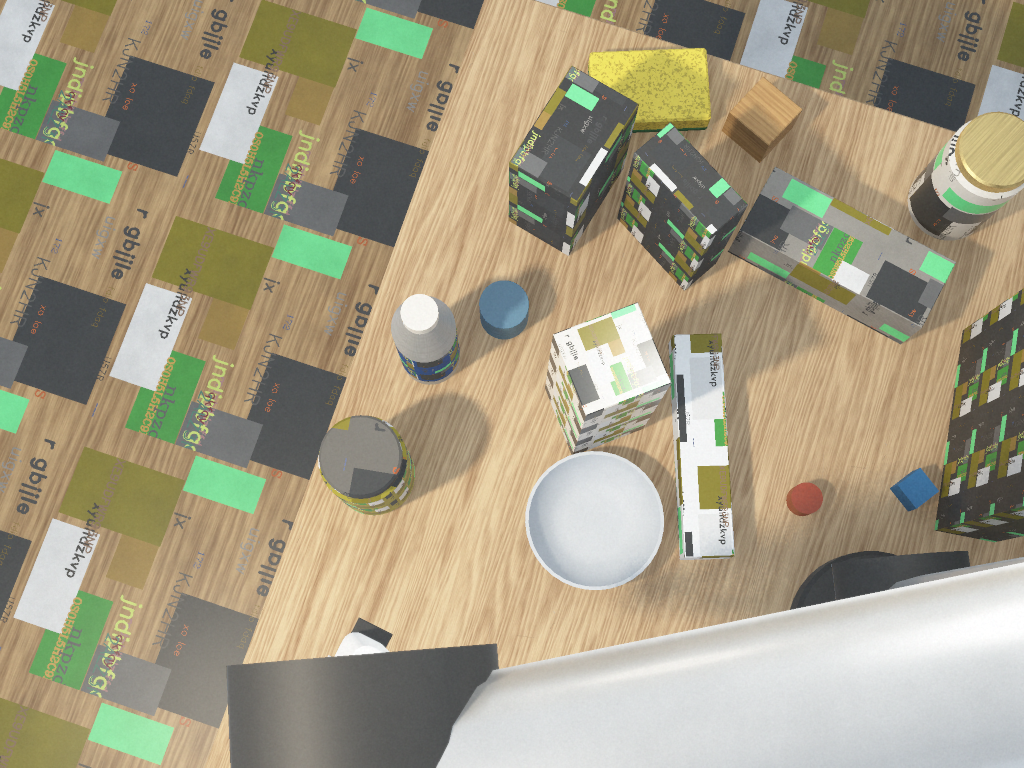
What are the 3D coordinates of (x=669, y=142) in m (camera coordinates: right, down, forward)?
(0.127, -0.195, 1.115)

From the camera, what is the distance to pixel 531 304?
127.0 centimetres

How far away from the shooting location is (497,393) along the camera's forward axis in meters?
1.254

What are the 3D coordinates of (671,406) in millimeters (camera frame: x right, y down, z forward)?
(145, 20, 1252)

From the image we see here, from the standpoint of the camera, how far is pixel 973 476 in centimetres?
115.1

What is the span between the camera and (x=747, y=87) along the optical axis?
131.0 centimetres

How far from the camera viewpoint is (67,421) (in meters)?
2.014

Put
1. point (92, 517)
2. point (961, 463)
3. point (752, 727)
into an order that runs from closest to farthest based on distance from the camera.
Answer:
point (752, 727) < point (961, 463) < point (92, 517)

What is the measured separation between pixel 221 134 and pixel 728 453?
117.8cm

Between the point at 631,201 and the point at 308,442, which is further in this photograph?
the point at 308,442

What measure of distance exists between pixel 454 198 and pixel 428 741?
2.788 feet

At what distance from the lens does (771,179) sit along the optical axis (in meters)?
1.222

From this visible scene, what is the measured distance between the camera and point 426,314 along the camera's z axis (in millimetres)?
1095

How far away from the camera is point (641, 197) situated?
118.0 centimetres

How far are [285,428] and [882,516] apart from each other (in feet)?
3.360

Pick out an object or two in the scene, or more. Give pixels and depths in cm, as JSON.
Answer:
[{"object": "box", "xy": [605, 378], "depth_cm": 103.1}]

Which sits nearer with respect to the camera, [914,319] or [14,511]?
[914,319]

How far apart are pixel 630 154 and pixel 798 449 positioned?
31.7cm
